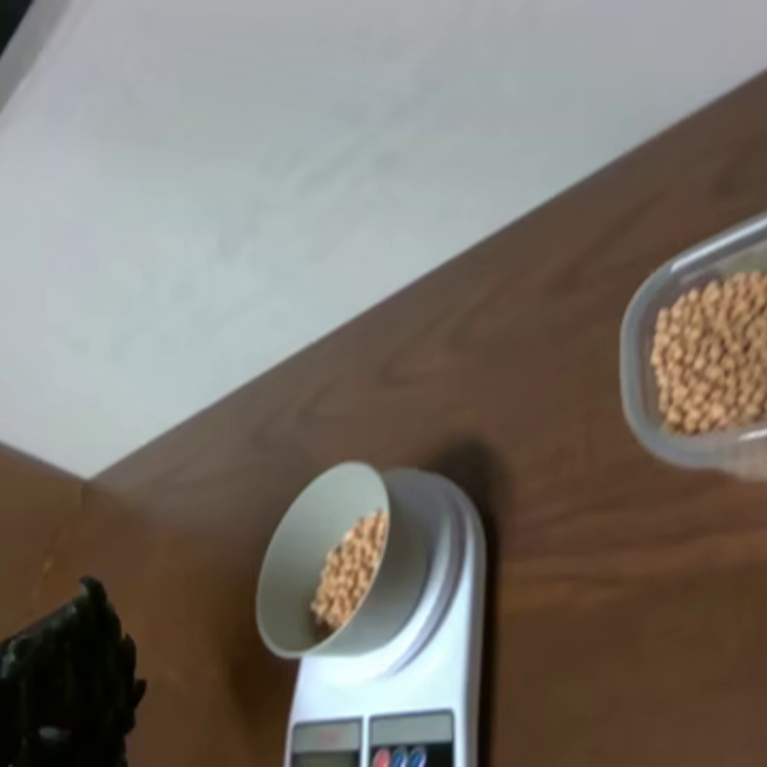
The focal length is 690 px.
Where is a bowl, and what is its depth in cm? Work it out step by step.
Position in the image: (346, 493)
Endpoints: (341, 465), (341, 655)
Size in pixels = 655 - 465 = 190 px
Real size ≈ 11.8 cm
Depth = focal length * real size / size in pixels = 690 * 11.8 / 190 = 42.9 cm
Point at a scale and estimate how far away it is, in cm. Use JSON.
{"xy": [388, 702], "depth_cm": 40.1}
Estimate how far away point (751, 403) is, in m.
0.304
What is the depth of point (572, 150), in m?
0.550
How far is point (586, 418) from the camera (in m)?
0.437
